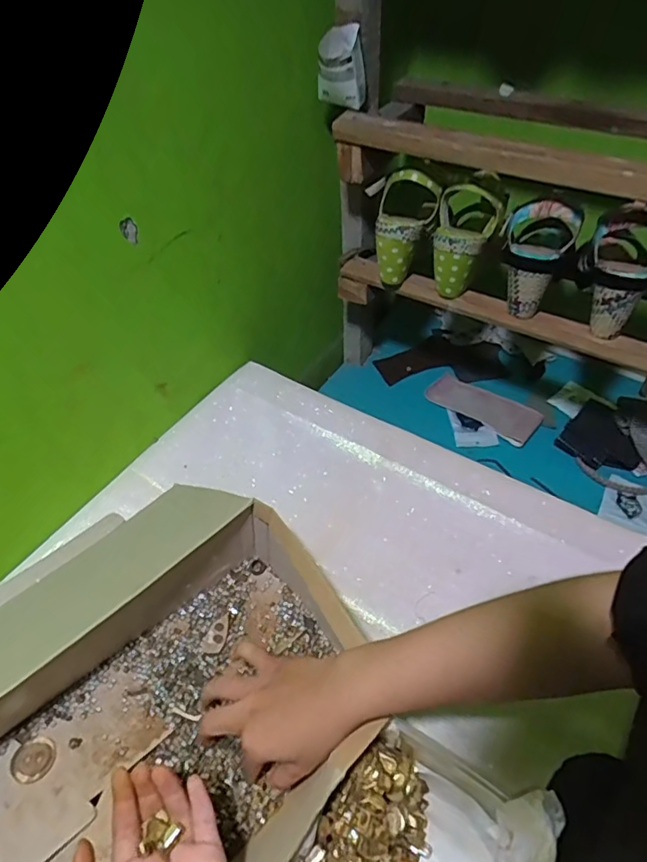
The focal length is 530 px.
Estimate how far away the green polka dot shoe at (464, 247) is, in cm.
68.5
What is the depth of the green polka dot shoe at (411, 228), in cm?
70.6
